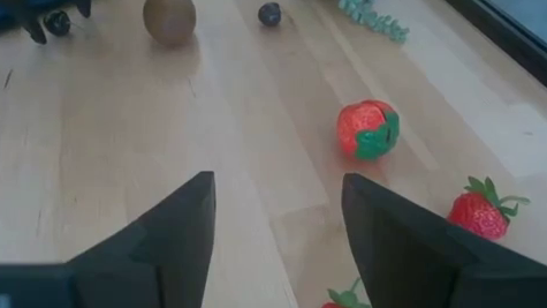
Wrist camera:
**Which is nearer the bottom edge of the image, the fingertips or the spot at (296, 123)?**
the fingertips

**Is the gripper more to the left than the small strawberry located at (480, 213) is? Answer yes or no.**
yes

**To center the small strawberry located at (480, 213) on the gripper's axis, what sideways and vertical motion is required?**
right: 13.6cm, down: 6.7cm

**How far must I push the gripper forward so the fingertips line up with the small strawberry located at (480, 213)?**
10.2cm

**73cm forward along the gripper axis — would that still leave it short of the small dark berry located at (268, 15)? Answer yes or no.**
no

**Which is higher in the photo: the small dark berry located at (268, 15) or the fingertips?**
the small dark berry located at (268, 15)

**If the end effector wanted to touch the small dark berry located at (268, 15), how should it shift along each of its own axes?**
right: 1.8cm, up: 3.8cm, forward: 31.3cm

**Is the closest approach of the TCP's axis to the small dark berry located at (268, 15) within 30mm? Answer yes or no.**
no

